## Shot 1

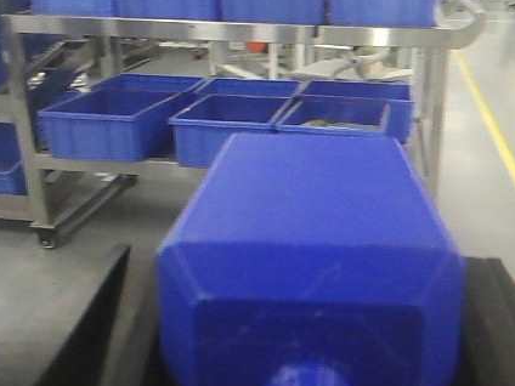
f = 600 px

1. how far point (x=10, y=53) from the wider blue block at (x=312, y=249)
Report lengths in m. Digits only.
2.19
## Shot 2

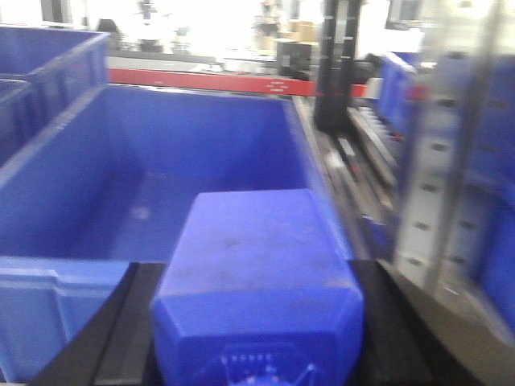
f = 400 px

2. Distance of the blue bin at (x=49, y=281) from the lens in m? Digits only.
0.32
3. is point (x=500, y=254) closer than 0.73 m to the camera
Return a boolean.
True
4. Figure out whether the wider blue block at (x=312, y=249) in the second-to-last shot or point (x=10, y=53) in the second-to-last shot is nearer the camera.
wider blue block at (x=312, y=249) in the second-to-last shot
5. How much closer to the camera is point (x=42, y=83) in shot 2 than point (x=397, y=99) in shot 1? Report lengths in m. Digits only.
1.49
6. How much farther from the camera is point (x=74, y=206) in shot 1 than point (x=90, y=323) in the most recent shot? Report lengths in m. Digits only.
2.38
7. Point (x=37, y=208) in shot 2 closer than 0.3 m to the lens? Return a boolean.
False
